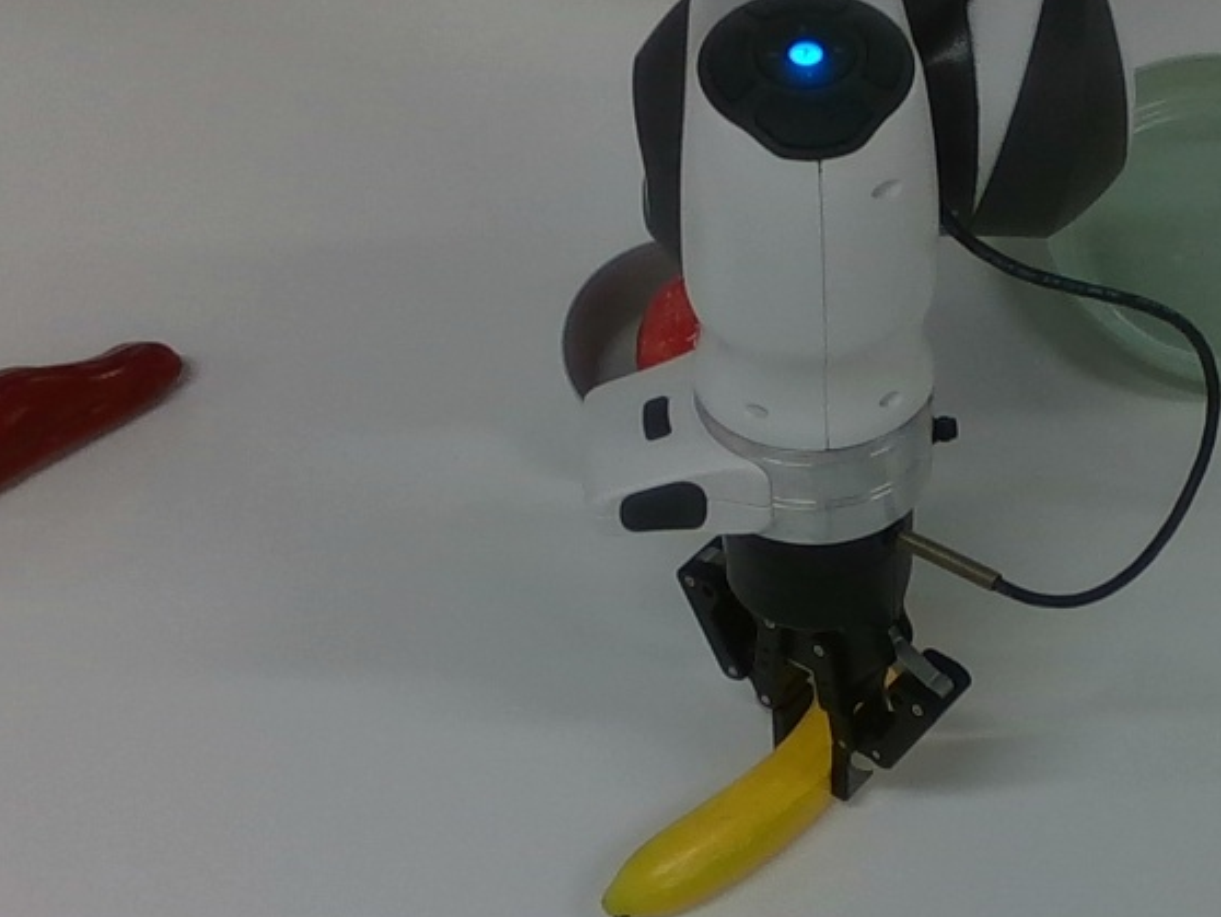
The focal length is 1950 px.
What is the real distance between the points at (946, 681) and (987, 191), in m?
0.19
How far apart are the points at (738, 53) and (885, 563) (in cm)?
21.1
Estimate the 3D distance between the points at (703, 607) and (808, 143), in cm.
27.6
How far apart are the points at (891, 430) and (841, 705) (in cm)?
15.7
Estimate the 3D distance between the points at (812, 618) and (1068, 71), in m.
0.22
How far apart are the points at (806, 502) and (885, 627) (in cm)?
8.9
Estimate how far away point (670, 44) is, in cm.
68.9
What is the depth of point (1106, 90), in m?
0.69
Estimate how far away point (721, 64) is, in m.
0.60
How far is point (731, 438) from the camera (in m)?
0.68
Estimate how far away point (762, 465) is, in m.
0.68
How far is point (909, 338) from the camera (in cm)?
66.1
